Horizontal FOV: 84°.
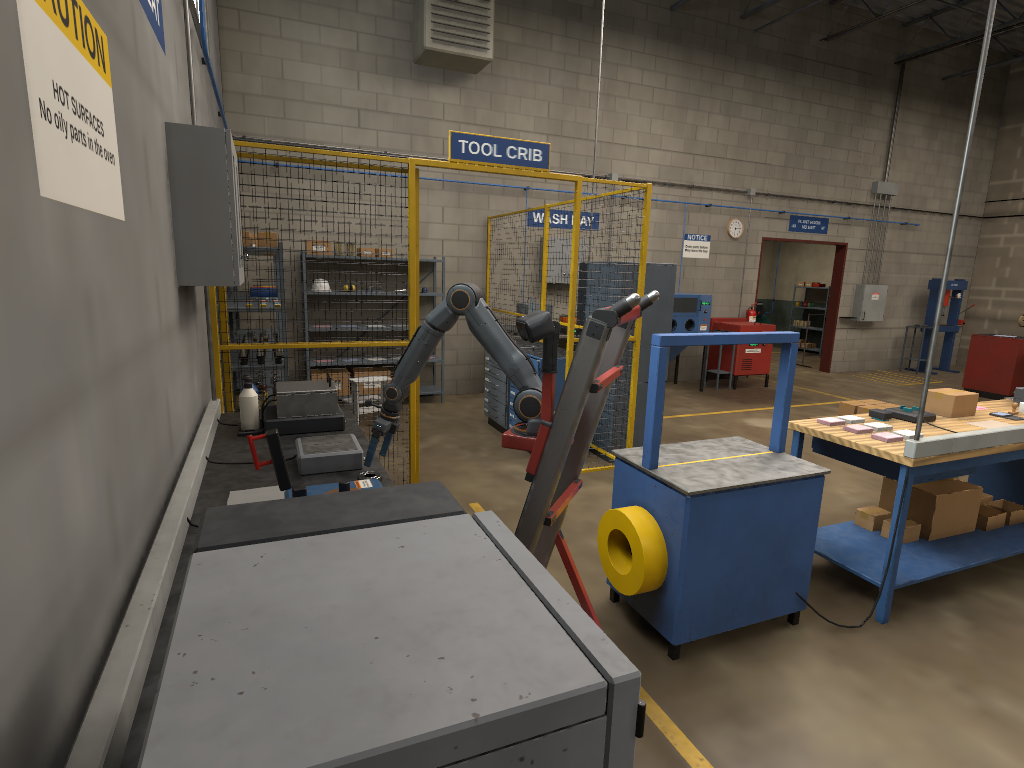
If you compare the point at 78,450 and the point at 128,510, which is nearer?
the point at 78,450

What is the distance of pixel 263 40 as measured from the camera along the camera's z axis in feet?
19.785

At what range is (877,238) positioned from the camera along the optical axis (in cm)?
1022.1

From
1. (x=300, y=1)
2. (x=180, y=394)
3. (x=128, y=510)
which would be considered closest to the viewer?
(x=128, y=510)

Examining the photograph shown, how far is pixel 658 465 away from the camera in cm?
259.8

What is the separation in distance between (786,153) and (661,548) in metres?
8.735

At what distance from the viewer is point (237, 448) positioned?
2.463 m

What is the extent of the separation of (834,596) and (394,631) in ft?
10.302

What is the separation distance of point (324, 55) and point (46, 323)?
6.569 metres

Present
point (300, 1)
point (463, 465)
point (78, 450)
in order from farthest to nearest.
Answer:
point (300, 1) → point (463, 465) → point (78, 450)

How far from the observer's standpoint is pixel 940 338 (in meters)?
11.476

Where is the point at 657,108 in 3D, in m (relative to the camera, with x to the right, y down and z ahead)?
(2.037, -3.858, 8.003)

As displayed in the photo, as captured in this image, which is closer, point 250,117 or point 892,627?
point 892,627

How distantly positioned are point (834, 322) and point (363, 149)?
27.819 ft

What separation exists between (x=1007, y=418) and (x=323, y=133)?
663.9cm

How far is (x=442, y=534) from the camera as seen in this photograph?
0.894 meters

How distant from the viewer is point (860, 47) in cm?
922.6

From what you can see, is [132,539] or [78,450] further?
[132,539]

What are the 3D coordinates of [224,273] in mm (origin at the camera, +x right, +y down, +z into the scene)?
(-1152, -443, 2290)

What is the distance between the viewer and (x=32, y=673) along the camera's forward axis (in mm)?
777

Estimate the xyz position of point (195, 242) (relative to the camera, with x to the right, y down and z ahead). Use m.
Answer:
(-1.236, -0.552, 2.231)

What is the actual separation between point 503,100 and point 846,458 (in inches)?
234.63

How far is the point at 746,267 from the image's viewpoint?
9.173m
